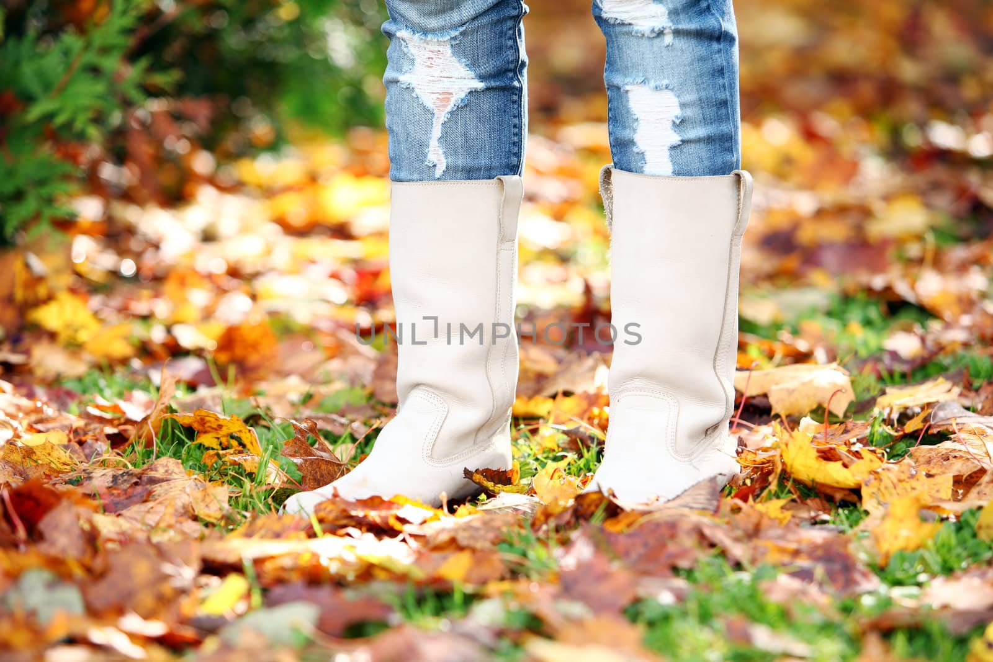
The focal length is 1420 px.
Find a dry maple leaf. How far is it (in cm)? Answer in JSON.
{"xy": [799, 387], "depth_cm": 170.3}
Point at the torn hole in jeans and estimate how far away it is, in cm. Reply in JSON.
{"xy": [436, 84], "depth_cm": 146.2}
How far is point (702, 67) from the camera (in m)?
1.398
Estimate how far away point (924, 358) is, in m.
1.884
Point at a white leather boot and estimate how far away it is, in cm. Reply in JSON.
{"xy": [670, 329], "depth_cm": 145.4}
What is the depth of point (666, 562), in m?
1.291
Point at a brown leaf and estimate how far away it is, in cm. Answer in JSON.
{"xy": [220, 431], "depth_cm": 161.4}
